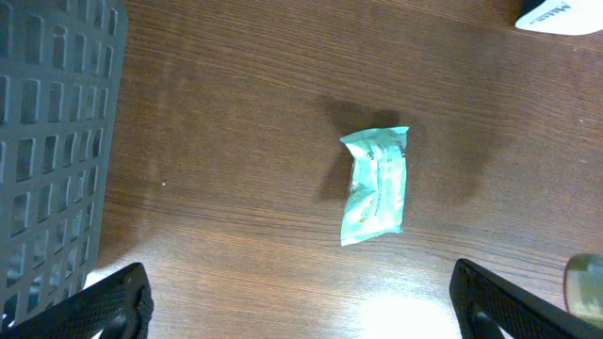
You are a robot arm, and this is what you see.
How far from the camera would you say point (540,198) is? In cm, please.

Point (540,198) has a depth from the camera of 36.6 cm.

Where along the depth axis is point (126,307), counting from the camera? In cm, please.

Point (126,307) sits 8.5 cm from the camera.

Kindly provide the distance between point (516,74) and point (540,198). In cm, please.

distance from point (516,74) to point (540,198) is roughly 15.1 cm

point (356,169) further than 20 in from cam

no

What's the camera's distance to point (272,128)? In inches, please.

From the lens, point (272,128) is about 13.3 in away.

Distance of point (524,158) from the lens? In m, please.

Along the camera's viewing axis, point (524,158) is 0.356 m out.

